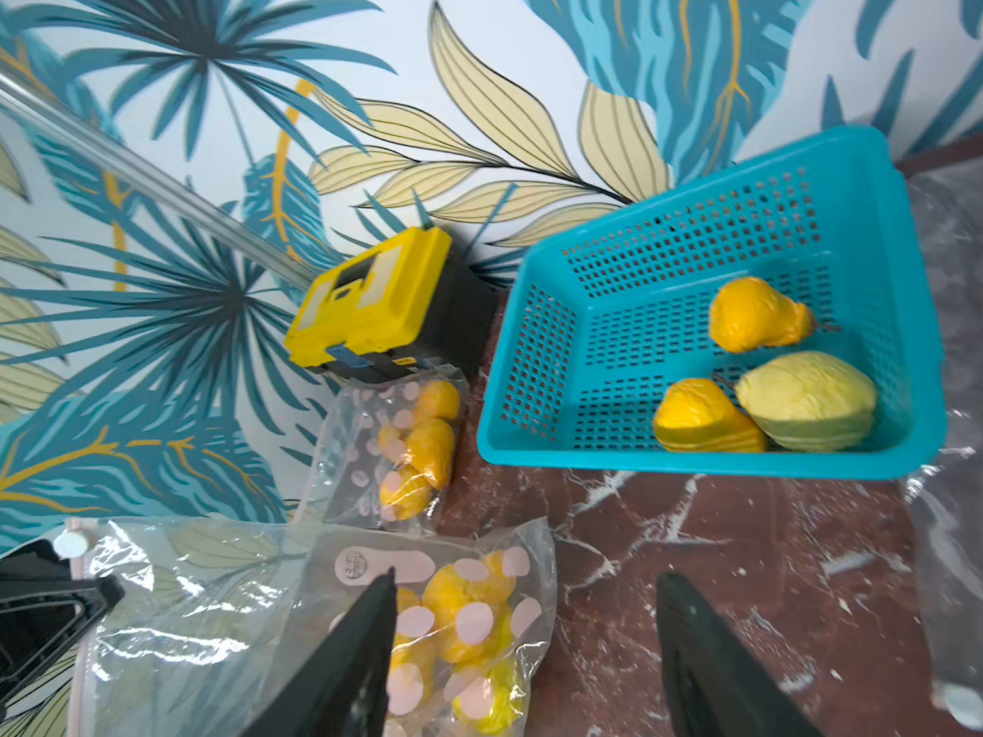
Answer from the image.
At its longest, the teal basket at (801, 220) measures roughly 36.5cm.
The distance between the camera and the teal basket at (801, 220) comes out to 39.2cm.
